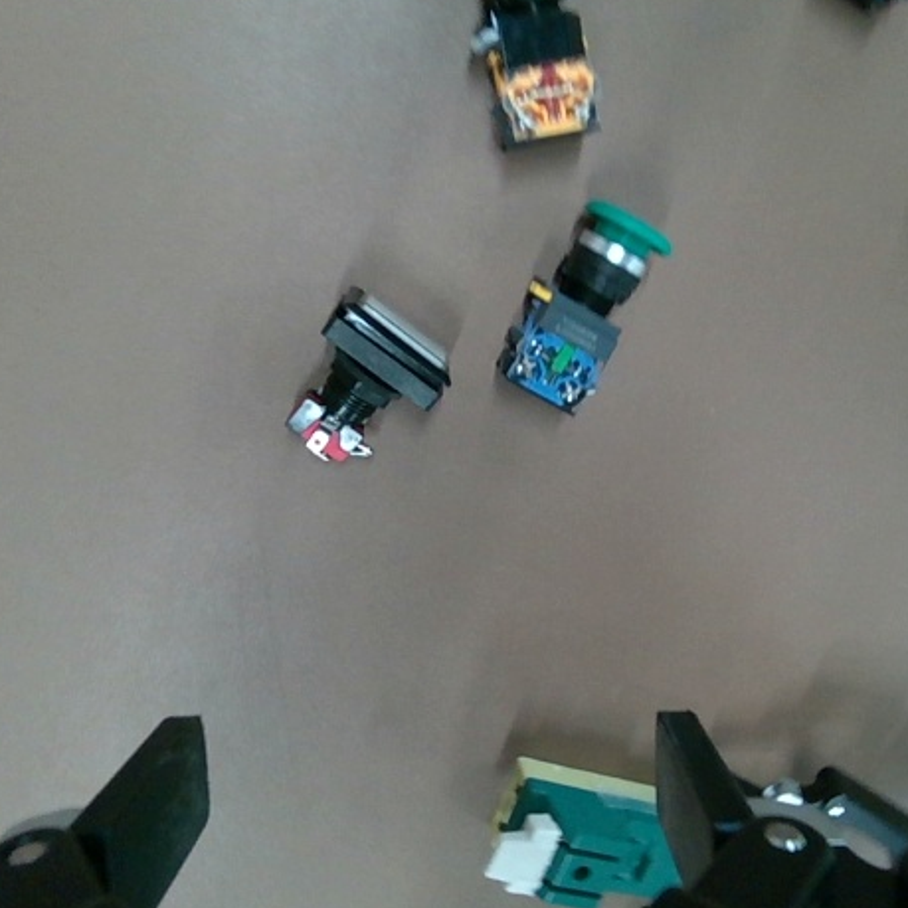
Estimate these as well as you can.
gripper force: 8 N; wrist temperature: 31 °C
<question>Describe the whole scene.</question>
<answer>Several small electrical parts, including push-button style switches, lie scattered on a plain brownish-grey surface. Black gripper fingers reach in from the bottom corners, and the one on the right partly covers one of the parts.</answer>
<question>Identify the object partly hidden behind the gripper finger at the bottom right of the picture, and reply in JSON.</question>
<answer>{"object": "teal green plastic component with a white tab and a pale yellow edge"}</answer>
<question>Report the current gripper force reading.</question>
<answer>The gripper force is 8 N.</answer>
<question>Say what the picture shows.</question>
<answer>The picture shows a robot gripper's view of a few electrical switches and components spread out on a plain brownish-grey surface.</answer>
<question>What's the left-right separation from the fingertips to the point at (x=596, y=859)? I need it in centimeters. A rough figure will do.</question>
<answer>7 centimetres right</answer>
